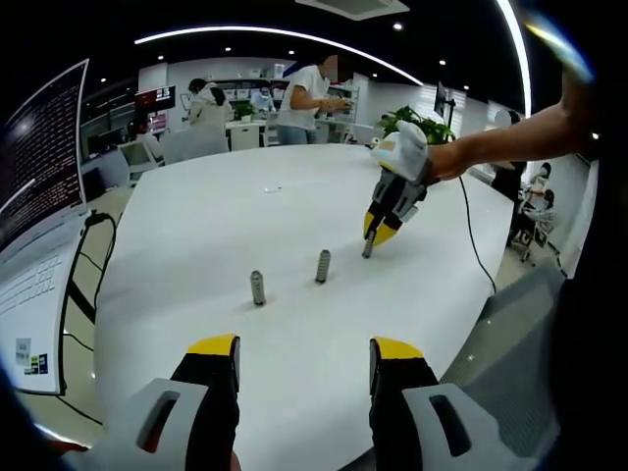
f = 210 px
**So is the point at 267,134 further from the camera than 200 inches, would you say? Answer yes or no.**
No.

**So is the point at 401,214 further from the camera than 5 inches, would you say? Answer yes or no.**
Yes.

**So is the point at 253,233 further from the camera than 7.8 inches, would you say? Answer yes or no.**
Yes.

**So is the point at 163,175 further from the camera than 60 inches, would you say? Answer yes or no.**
No.

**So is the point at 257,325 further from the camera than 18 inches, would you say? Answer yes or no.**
No.

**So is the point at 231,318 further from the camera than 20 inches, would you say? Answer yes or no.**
No.

